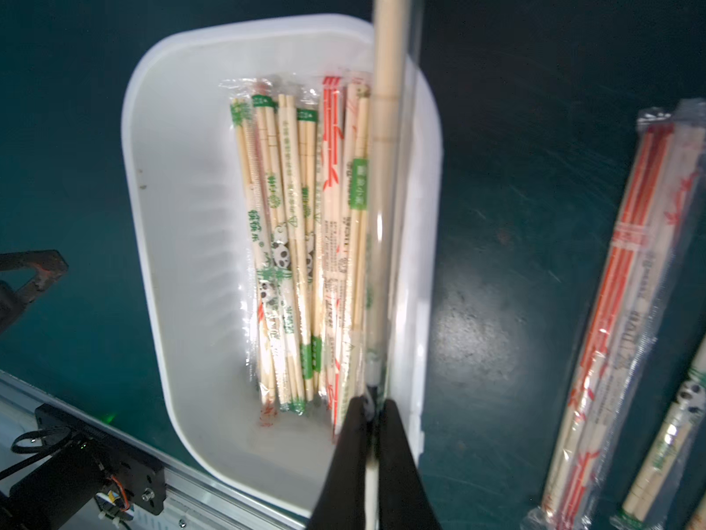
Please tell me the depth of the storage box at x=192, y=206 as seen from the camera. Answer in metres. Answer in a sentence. Its depth is about 0.19 m.
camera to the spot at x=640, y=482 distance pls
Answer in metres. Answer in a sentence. I'd estimate 0.18 m.
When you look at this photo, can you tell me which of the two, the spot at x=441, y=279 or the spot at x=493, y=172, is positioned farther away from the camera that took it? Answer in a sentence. My answer is the spot at x=441, y=279.
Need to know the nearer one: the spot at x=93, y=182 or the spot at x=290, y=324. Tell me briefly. Going with the spot at x=290, y=324.
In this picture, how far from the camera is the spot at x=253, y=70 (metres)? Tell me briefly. 0.16 m.
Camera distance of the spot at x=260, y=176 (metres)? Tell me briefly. Approximately 0.18 m.
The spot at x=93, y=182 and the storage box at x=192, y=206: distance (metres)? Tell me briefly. About 0.15 m.
